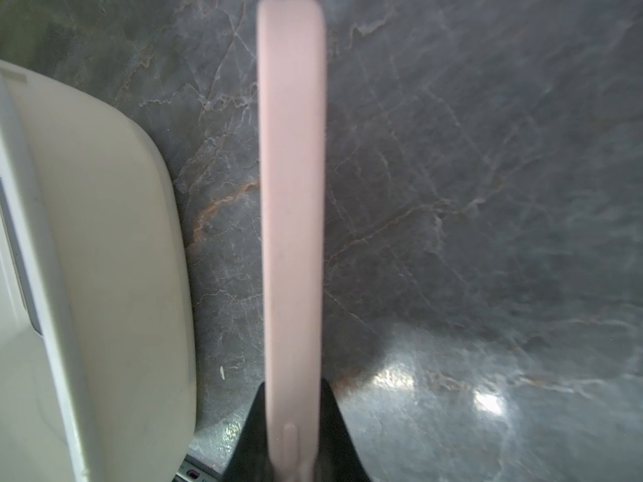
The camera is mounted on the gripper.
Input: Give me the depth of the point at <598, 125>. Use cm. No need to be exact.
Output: 8cm
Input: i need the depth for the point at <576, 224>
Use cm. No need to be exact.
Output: 9cm
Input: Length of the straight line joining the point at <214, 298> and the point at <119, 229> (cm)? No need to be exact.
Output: 7cm
